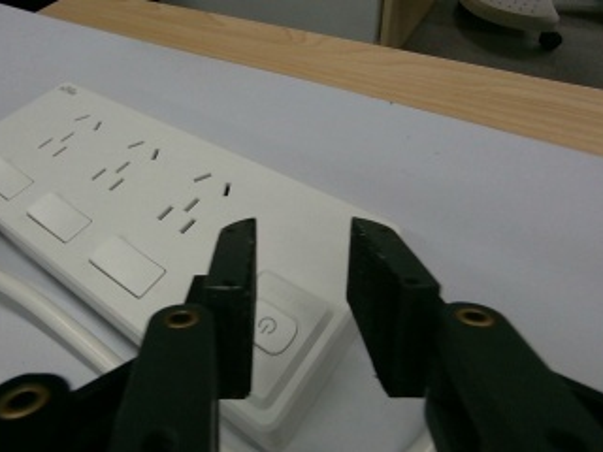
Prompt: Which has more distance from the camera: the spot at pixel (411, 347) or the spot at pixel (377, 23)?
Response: The spot at pixel (377, 23)

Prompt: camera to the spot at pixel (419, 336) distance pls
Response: 7.5 centimeters

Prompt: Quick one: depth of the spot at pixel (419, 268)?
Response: 8.0 centimeters

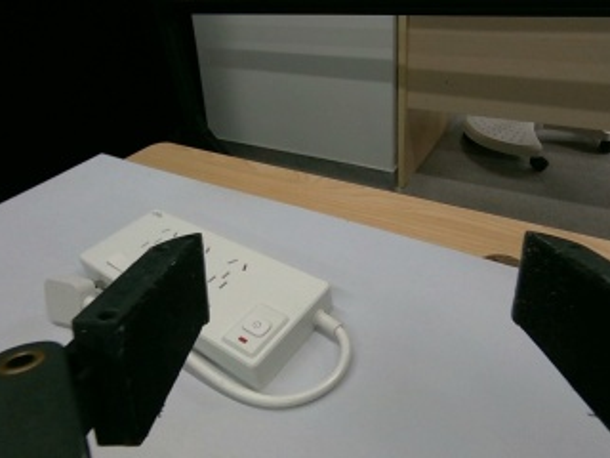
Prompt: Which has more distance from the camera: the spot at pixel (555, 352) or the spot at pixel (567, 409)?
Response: The spot at pixel (567, 409)

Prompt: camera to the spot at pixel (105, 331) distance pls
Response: 6.4 centimeters

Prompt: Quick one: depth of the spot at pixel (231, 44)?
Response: 162.9 centimeters

